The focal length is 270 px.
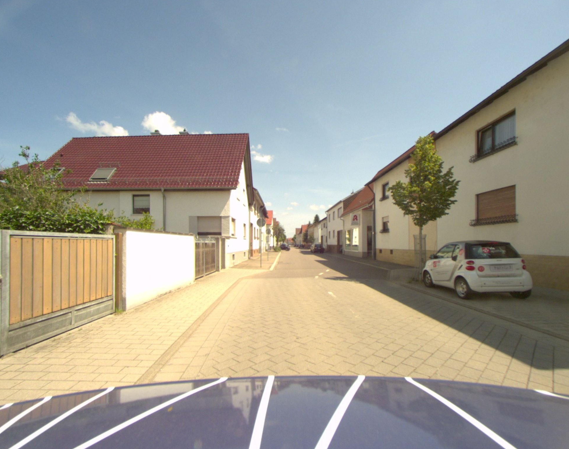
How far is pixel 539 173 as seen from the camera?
9170mm

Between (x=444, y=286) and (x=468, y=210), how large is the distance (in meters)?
6.04

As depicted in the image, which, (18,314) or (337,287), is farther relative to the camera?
(337,287)

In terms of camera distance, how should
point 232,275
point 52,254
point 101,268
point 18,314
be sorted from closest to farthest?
point 18,314 → point 52,254 → point 101,268 → point 232,275

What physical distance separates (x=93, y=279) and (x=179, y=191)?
39.4 ft

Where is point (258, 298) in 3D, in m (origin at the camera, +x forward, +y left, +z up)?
(7.88, 0.80, -2.22)

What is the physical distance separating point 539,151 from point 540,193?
4.43 feet

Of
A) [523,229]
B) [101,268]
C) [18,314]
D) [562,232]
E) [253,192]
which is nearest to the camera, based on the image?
[18,314]

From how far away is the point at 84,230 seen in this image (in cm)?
519

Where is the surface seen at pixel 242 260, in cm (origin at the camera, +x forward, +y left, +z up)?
(2120, 341, -292)

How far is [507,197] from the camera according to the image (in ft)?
34.5

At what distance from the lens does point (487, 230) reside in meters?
11.3

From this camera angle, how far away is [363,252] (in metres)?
28.0

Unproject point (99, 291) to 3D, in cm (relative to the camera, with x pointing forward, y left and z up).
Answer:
(499, 364, -131)

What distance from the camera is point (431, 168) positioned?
10889 millimetres

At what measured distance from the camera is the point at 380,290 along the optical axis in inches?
350

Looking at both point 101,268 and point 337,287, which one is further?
point 337,287

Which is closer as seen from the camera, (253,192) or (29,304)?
(29,304)

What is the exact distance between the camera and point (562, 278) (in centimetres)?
823

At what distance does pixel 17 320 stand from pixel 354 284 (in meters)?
9.12

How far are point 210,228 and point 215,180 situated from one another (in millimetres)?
2979

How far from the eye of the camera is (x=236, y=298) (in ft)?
25.6

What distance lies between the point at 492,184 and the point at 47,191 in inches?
589
